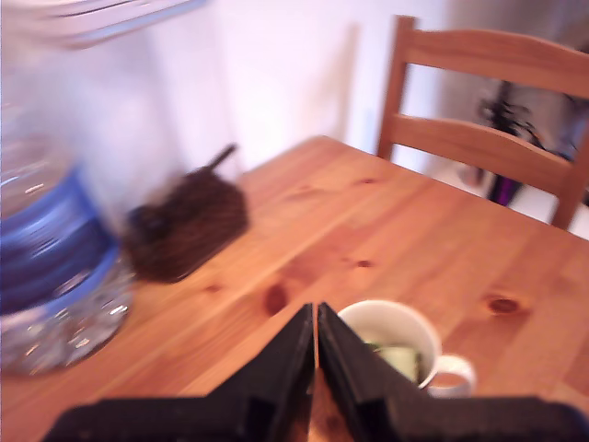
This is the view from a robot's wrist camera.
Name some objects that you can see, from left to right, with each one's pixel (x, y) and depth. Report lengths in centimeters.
1. large clear water bottle: [64, 278]; 33.7 cm
2. white mug: [381, 321]; 34.0 cm
3. green object: [404, 359]; 31.1 cm
4. wooden chair: [511, 57]; 54.8 cm

